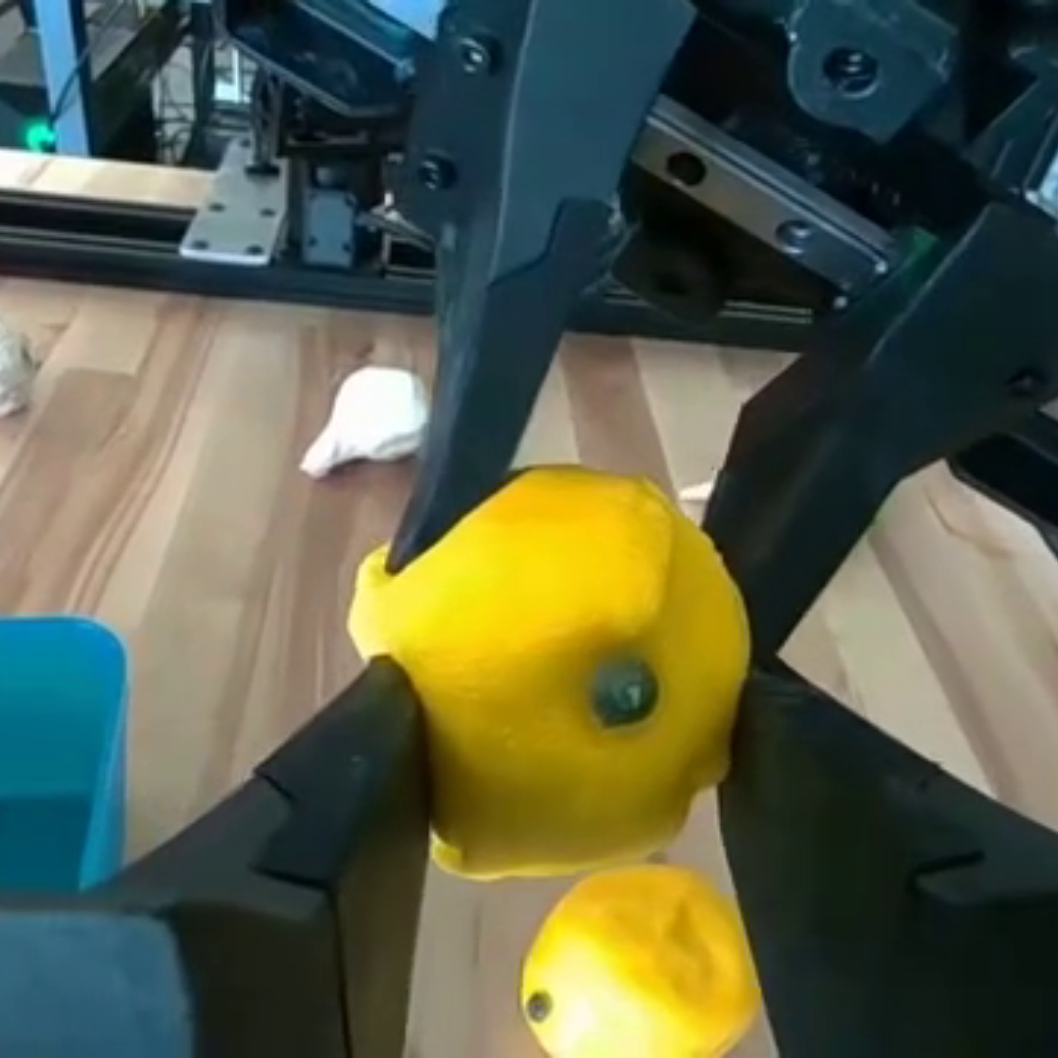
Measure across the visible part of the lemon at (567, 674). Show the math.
Real size ≈ 4.2 cm
Edges: (499, 491), (636, 857)
Size in the image = sqrt((636 - 499)^2 + (857 - 491)^2) = 391 px
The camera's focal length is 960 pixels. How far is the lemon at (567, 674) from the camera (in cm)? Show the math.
Distance = focal length * real size / size in the image = 960 * 4.2 / 391 = 10.3 cm
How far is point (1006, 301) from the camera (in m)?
0.120
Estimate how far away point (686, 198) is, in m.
0.150
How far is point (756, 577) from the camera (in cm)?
11.6
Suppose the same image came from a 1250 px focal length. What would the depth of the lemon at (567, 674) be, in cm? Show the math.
Distance = focal length * real size / size in the image = 1250 * 4.2 / 391 = 13.4 cm
